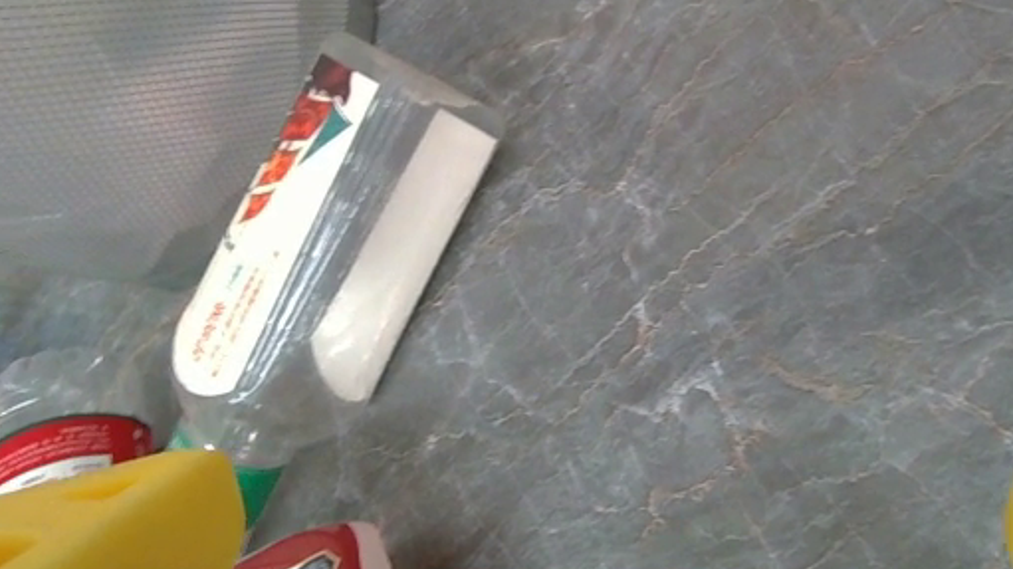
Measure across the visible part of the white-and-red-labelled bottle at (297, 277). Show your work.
True size ≈ 7.0 cm
Edge pixels: (222, 239), (404, 332)
Size in pixels = √((404 − 222)² + (332 − 239)²) = 204 px
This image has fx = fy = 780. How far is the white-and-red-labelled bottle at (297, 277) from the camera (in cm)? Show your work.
Depth = focal length × true size / size in pixels = 780 × 7.0 / 204 = 26.8 cm
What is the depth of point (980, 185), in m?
0.212
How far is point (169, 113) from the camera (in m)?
0.291
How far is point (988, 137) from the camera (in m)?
0.214
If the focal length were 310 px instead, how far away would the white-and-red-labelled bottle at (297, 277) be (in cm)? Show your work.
Depth = focal length × true size / size in pixels = 310 × 7.0 / 204 = 10.6 cm
